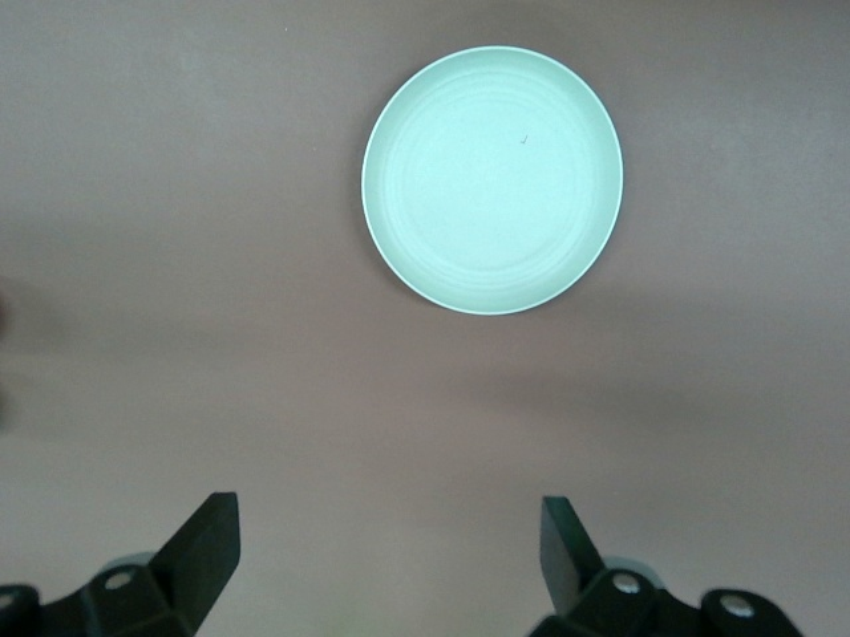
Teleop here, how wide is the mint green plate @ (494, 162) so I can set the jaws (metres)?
0.225
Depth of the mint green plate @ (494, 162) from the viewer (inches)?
18.0
